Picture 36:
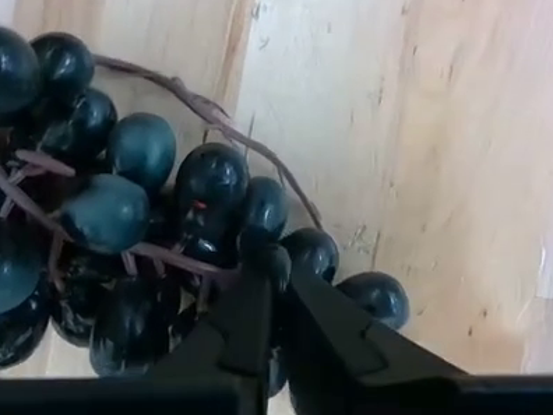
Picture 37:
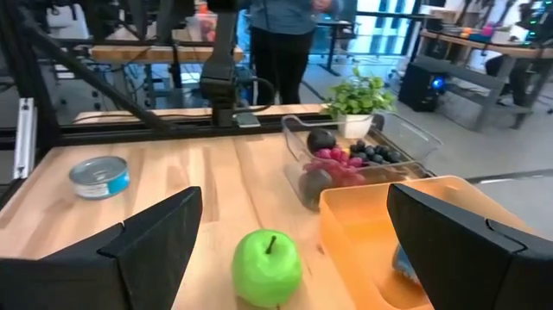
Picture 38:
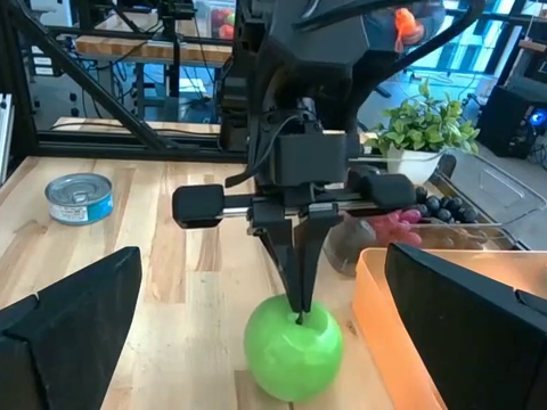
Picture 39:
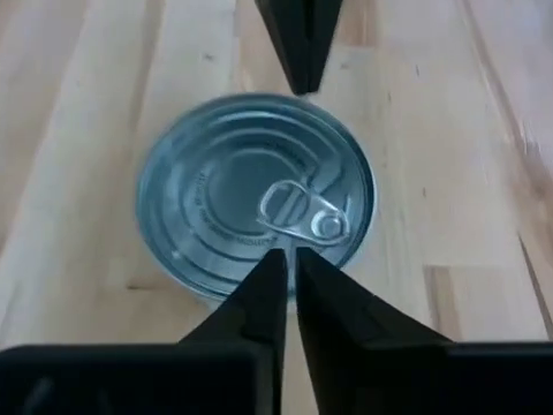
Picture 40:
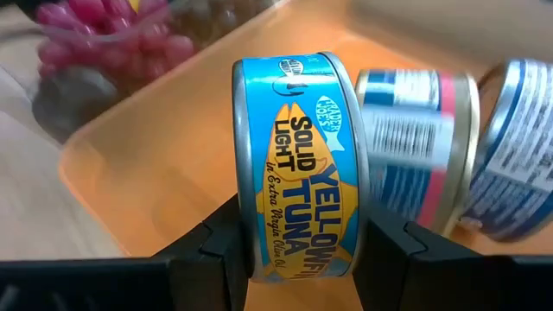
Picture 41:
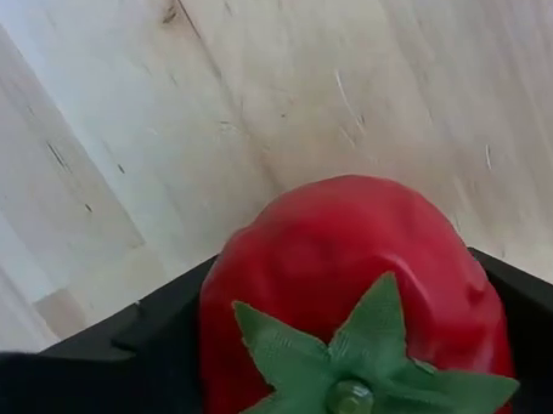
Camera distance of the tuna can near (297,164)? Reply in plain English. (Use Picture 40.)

Relative to the camera, the tuna can near (297,164) sits at a depth of 72 millimeters.

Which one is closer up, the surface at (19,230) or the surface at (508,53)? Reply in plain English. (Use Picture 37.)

In the depth comparison of the surface at (19,230) and the surface at (508,53), the closer one is the surface at (19,230).

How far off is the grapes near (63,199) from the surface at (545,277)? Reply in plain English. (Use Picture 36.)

A straight line from the surface at (545,277) to the grapes near (63,199) would be 126 millimeters long.

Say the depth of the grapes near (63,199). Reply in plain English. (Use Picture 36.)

The distance from the camera to the grapes near (63,199) comes out to 94 millimeters.

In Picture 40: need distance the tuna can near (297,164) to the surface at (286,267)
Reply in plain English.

Measured point to point, the tuna can near (297,164) and the surface at (286,267) are 32 millimeters apart.

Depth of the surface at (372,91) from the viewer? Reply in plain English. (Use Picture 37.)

Along the camera's viewing axis, the surface at (372,91) is 642 millimeters out.

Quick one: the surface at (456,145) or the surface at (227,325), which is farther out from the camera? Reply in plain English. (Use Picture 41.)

As for the surface at (227,325) and the surface at (456,145), the farther away is the surface at (456,145).

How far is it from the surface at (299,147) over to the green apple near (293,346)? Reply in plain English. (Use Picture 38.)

As the crow flies, the surface at (299,147) to the green apple near (293,346) is 154 millimeters.

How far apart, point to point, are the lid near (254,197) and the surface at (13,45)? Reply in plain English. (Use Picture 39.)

The surface at (13,45) lies at a distance from the lid near (254,197) of about 185 millimeters.

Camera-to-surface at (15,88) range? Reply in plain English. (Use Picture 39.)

In camera coordinates, the surface at (15,88) has a depth of 194 millimeters.

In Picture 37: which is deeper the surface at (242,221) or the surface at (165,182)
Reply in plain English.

Of the surface at (242,221) and the surface at (165,182), the one farther from the camera is the surface at (165,182).

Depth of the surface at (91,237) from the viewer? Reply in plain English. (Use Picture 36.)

The distance from the camera to the surface at (91,237) is 89 millimeters.

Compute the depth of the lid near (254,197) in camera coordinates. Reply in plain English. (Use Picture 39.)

The lid near (254,197) sits 138 millimeters from the camera.

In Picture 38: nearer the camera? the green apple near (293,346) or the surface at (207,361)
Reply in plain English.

Comparing the green apple near (293,346) with the surface at (207,361), the nearer to the camera is the green apple near (293,346).

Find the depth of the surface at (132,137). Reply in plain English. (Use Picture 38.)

The distance from the camera to the surface at (132,137) is 667 millimeters.

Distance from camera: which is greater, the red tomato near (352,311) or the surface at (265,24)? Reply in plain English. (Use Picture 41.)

Of the red tomato near (352,311) and the surface at (265,24), the one farther from the camera is the surface at (265,24).

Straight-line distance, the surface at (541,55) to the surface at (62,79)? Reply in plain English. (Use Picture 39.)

Measured point to point, the surface at (541,55) and the surface at (62,79) are 266 millimeters apart.

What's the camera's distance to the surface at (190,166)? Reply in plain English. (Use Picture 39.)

The surface at (190,166) sits 138 millimeters from the camera.

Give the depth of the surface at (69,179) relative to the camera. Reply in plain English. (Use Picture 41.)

Judging by eye, the surface at (69,179) is 120 millimeters from the camera.

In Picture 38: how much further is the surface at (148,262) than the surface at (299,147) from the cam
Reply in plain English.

From the camera, the surface at (148,262) is more distant than the surface at (299,147) by 188 millimeters.

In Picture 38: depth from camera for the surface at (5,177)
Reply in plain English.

The distance from the camera to the surface at (5,177) is 521 millimeters.

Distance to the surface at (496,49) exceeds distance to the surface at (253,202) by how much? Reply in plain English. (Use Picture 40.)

Compared with the surface at (253,202), the surface at (496,49) is farther from the lens by 128 millimeters.

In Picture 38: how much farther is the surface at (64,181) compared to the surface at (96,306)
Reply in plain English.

The front-to-back separation from the surface at (96,306) back to the surface at (64,181) is 410 millimeters.

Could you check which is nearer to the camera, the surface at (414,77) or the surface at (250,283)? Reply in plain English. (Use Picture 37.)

Weighing the surface at (414,77) against the surface at (250,283) for camera distance, the nearer is the surface at (250,283).

